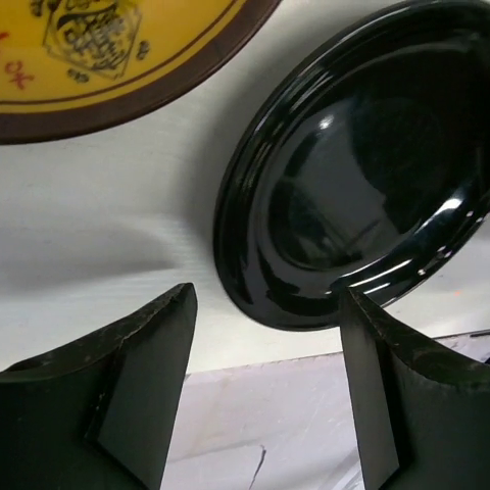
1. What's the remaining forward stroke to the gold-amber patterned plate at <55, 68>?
About 0.009 m.
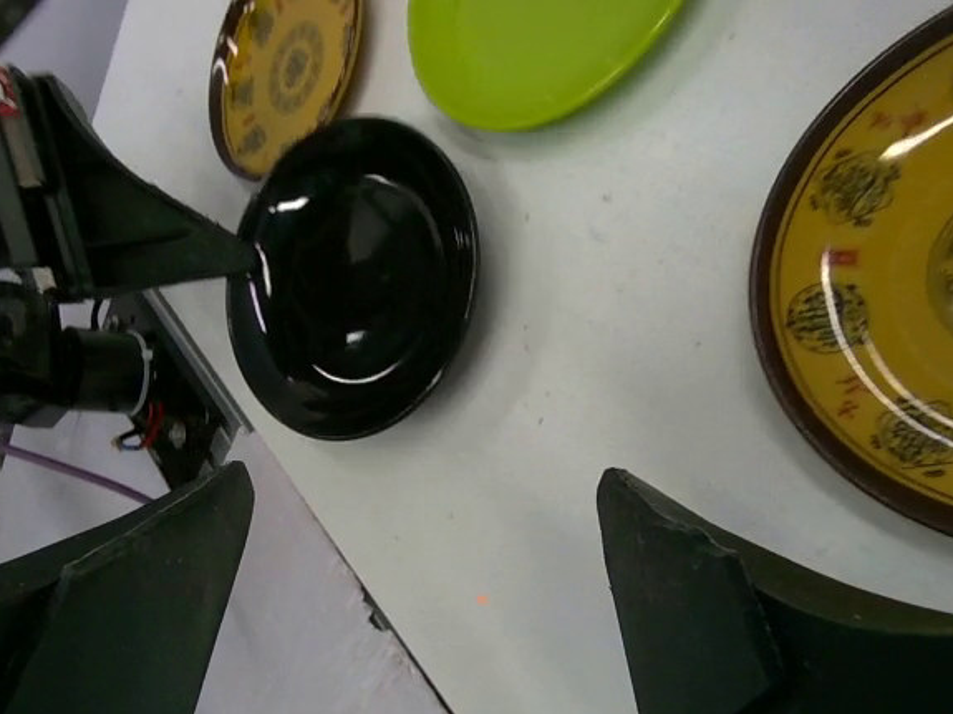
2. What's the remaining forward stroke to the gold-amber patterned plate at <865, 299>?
About 0.069 m.
